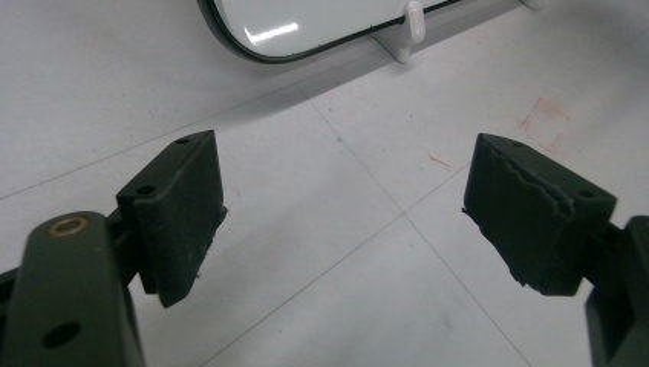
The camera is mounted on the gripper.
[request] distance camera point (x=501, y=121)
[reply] About 0.214 meters.
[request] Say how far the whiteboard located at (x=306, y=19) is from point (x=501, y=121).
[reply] About 0.140 meters.
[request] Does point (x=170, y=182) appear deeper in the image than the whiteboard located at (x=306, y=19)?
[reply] Nope.
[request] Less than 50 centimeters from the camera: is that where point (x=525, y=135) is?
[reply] Yep.
